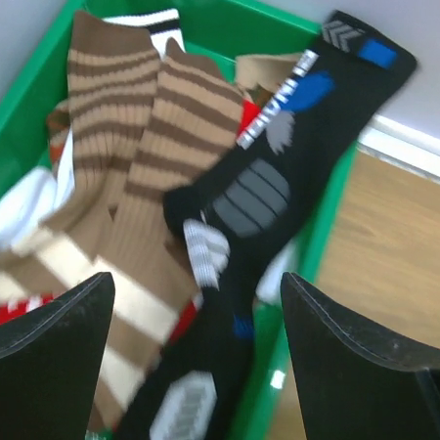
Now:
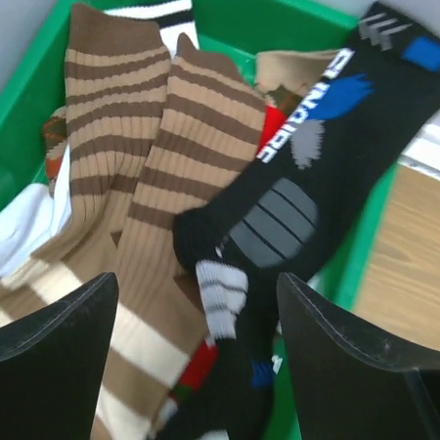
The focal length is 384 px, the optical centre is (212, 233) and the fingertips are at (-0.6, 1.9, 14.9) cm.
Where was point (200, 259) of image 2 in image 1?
[188, 229]
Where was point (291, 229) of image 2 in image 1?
[267, 203]
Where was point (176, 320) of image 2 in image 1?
[166, 282]
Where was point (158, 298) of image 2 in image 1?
[150, 263]
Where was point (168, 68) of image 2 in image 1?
[158, 67]
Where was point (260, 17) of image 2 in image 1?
[238, 25]
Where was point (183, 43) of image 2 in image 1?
[171, 45]
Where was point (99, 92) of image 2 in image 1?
[97, 86]
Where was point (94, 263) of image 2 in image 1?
[93, 233]
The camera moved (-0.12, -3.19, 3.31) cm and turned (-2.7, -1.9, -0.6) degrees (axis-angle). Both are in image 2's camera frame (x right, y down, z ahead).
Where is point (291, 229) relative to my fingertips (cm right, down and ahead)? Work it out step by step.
Same point in image 1: (267, 203)
Lens distortion: small
With the camera's turn undone = (267, 203) rotated by (2.7, 1.9, 0.6) degrees = (281, 185)
Disparity in y = 185 − 229 = -44 px
Pixels from centre = 185 − 233 = -48 px
Depth = (focal length × move down − pixels from centre × move ahead) / disparity = (384 × (-3.19) − (-48) × 3.31) / (-44) = (-1224.96 − (-158.88)) / (-44) = -1066.08 / (-44) = 24.2 cm
Right of the camera = (x − centre x) × depth / focal length = (291 − 212) × 24.2 / 384 = 5.0 cm
Down from the camera = (y − centre y) × depth / focal length = (229 − 233) × 24.2 / 384 = -0.3 cm
From the fingertips = (right, down, depth) − fingertips = (5.0, -0.3, 24.2) − (-0.6, 1.9, 14.9) = (5.6, -2.2, 9.3) cm
Between the fingers? no
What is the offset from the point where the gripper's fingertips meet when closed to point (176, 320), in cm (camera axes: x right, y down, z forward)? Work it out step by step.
Same point in image 1: (166, 282)
Lens distortion: small
With the camera's turn undone = (166, 282) rotated by (2.7, 1.9, 0.6) degrees = (179, 263)
Disparity in y = 263 − 320 = -57 px
Pixels from centre = 263 − 233 = 30 px
Depth = (focal length × move down − pixels from centre × move ahead) / disparity = (384 × (-3.19) − 30 × 3.31) / (-57) = (-1224.96 − 99.3) / (-57) = -1324.26 / (-57) = 23.2 cm
Right of the camera = (x − centre x) × depth / focal length = (176 − 212) × 23.2 / 384 = -2.2 cm
Down from the camera = (y − centre y) × depth / focal length = (320 − 233) × 23.2 / 384 = 5.3 cm
From the fingertips = (right, down, depth) − fingertips = (-2.2, 5.3, 23.2) − (-0.6, 1.9, 14.9) = (-1.6, 3.4, 8.3) cm
Between the fingers? no
